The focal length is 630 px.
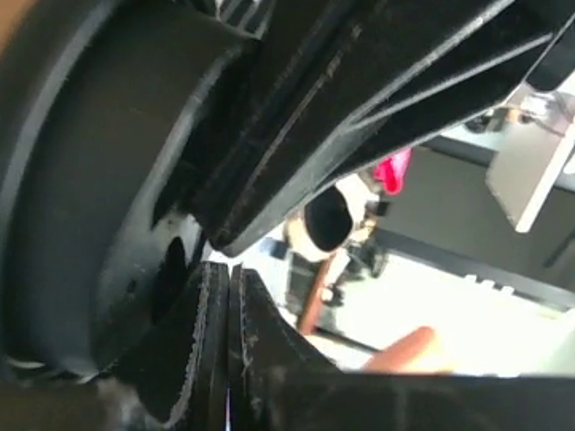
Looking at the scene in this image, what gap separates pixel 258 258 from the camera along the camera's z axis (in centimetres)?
86.5

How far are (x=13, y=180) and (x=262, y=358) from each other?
43 millimetres

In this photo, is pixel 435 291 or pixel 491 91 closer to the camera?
pixel 491 91

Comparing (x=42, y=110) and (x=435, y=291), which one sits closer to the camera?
(x=42, y=110)

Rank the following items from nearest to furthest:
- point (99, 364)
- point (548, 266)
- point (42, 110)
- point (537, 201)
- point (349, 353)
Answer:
point (42, 110) → point (99, 364) → point (537, 201) → point (349, 353) → point (548, 266)

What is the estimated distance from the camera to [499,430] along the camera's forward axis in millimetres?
34

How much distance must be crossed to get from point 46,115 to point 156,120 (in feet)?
0.053

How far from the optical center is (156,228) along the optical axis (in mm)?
108

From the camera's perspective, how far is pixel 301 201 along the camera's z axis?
0.138 m

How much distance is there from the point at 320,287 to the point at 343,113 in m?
2.958

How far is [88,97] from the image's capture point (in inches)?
3.60

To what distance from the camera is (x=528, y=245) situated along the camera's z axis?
14.667 feet

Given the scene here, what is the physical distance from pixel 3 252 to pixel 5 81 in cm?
2.5

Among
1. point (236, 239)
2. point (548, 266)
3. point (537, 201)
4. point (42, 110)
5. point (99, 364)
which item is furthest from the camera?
point (548, 266)

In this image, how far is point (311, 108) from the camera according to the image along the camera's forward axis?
0.363ft

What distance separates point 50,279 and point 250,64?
2.04 inches

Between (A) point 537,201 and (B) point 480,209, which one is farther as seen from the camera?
(B) point 480,209

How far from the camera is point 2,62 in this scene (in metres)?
0.085

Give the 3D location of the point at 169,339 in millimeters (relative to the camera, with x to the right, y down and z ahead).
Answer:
(-18, 19, 93)

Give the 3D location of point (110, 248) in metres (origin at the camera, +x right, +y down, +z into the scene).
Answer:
(-0.027, 0.005, 0.093)

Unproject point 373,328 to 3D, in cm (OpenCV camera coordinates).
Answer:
(55.0, 73.2, 414.9)

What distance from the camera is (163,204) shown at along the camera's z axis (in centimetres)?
10.7
